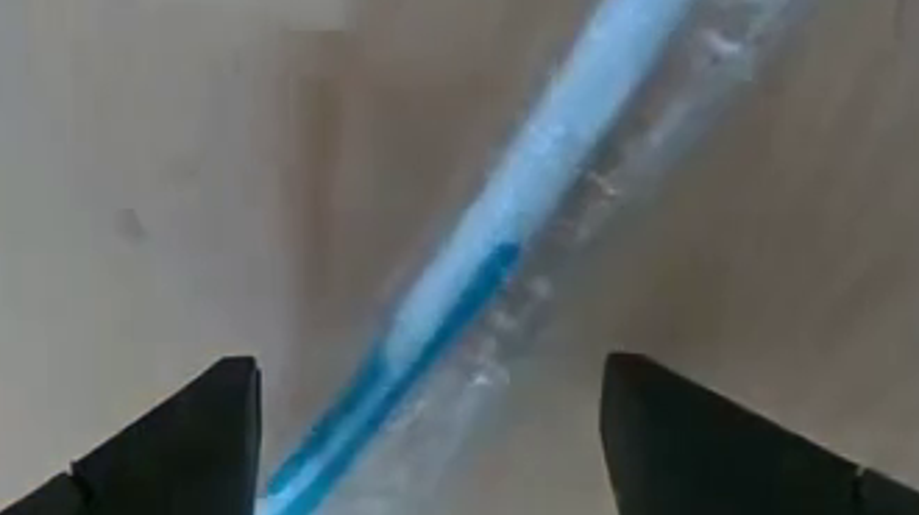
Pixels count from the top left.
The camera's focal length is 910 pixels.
gap between jaw tips and the wrapped blue toothbrush located at x=561, y=162, in centimeters? 3.1 centimetres.
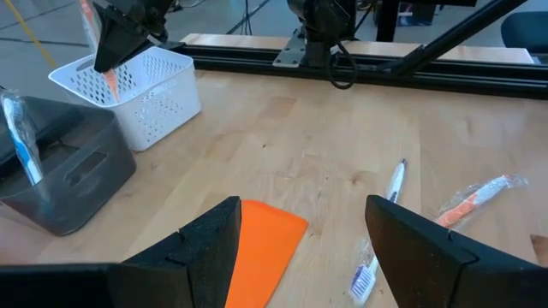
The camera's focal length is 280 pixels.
gap between jaw tips and the blue-accented brush located at x=25, y=148, in centimeters? 40.0 centimetres.
